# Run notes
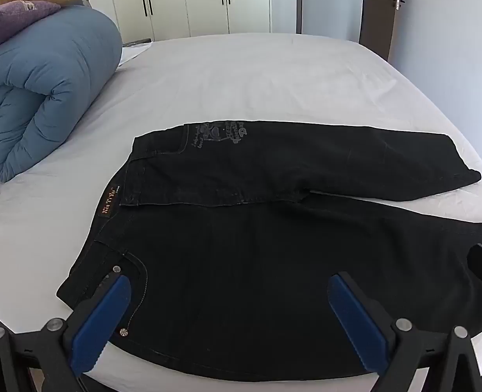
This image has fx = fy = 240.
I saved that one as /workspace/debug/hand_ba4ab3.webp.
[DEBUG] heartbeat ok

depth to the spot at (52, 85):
34.2 cm
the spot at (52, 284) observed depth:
22.9 cm
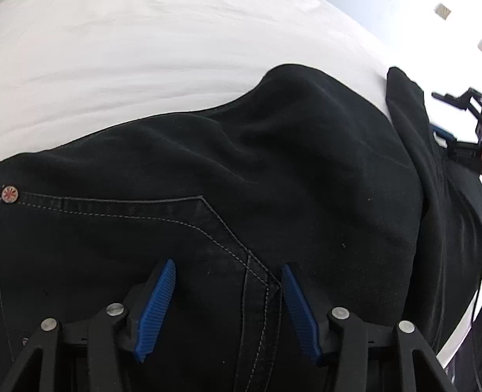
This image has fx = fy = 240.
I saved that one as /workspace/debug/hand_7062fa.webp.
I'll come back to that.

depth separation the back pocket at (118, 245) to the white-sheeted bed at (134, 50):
7.9 cm
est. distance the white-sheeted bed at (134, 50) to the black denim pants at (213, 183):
16.8 cm
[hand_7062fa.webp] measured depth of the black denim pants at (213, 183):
13.5 cm
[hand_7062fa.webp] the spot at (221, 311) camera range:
11.2 cm
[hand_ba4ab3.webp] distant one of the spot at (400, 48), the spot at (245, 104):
the spot at (400, 48)
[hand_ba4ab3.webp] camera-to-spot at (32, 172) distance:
37.8 cm
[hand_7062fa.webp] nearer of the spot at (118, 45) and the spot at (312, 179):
the spot at (312, 179)
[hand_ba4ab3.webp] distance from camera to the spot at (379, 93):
55.5 cm
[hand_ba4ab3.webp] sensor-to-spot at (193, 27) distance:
208.3 cm
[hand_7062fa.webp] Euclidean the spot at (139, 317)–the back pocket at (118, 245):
5.2 cm
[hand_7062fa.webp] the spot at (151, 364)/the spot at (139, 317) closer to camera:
the spot at (139, 317)
